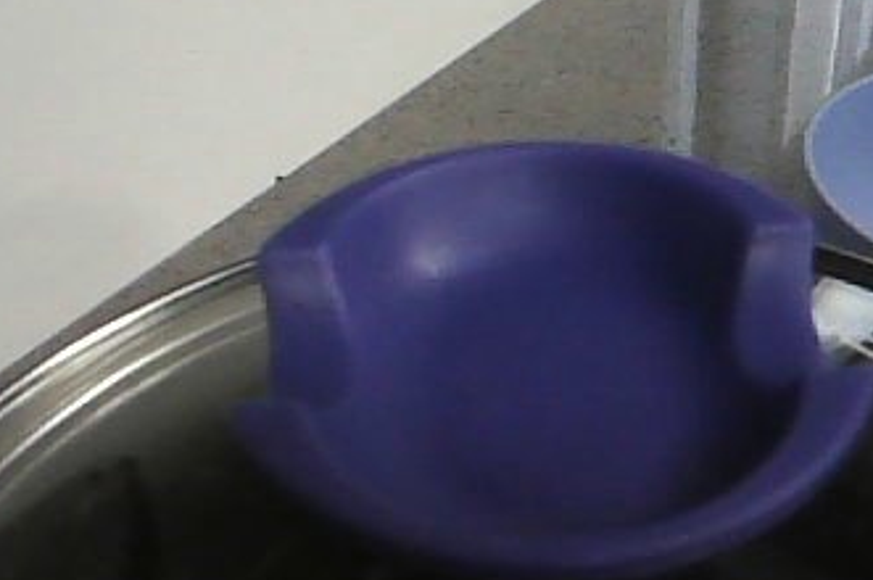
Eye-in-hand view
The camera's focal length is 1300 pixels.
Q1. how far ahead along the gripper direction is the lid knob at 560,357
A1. 0.8 in

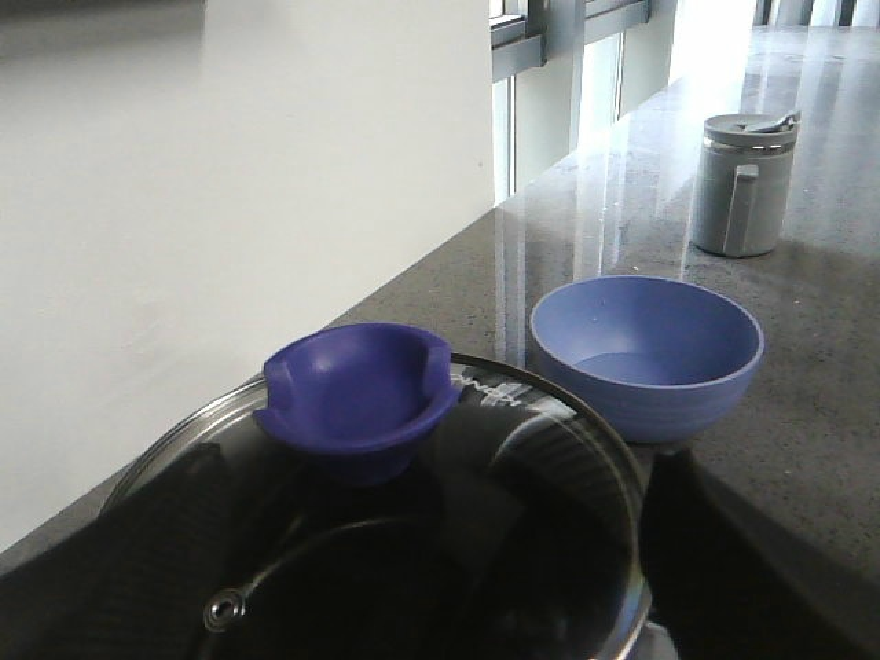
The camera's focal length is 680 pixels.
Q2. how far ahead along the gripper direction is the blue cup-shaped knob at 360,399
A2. 3.2 in

